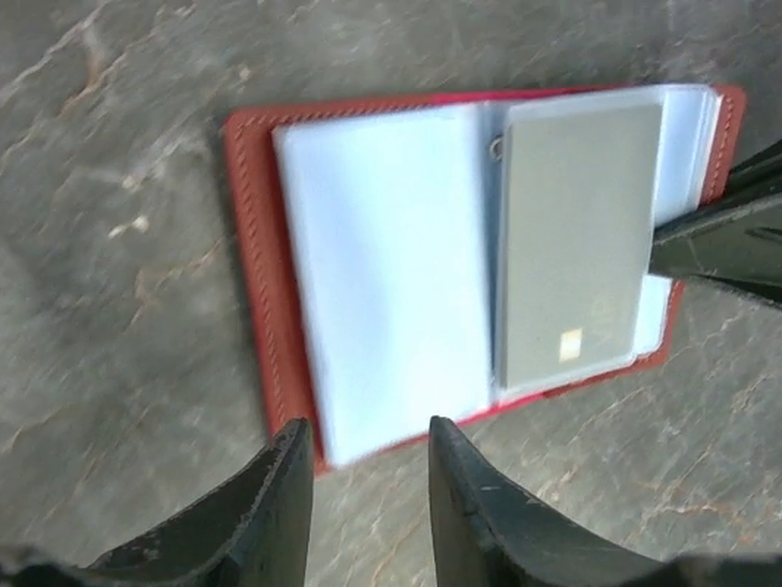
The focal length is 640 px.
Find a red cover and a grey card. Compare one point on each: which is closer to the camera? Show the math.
Red cover: at (251, 124), depth ≈ 16.0 cm
Grey card: at (580, 153), depth ≈ 18.5 cm
Comparison: 16.0 < 18.5
Closer: red cover
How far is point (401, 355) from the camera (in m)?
0.195
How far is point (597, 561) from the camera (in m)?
0.069
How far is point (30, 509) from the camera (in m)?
0.159
